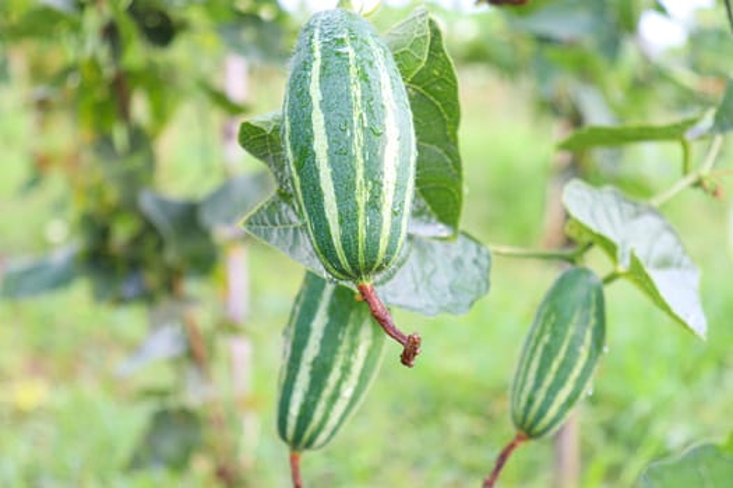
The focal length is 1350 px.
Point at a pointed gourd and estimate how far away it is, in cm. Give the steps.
Position in the image: (349, 145)
Endpoints: (335, 11), (363, 282)
Apparent size = sqrt((363 - 335)^2 + (282 - 11)^2) = 272 px
Actual size: about 8.3 cm
Distance from the camera = focal length * actual size / apparent size = 1350 * 8.3 / 272 = 41.2 cm
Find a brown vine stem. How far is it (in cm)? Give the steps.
Position in the image: (390, 324)
Endpoints: (359, 283), (413, 364)
Apparent size = sqrt((413 - 359)^2 + (364 - 283)^2) = 97 px
Actual size: about 2.9 cm
Distance from the camera = focal length * actual size / apparent size = 1350 * 2.9 / 97 = 40.4 cm
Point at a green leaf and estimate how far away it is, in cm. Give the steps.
Position in the image: (406, 279)
Endpoints: (245, 223), (487, 287)
Apparent size = sqrt((487 - 245)^2 + (287 - 223)^2) = 250 px
Actual size: about 9.6 cm
Distance from the camera = focal length * actual size / apparent size = 1350 * 9.6 / 250 = 51.8 cm
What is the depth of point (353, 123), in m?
0.410
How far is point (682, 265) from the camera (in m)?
0.559
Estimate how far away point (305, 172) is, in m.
0.412
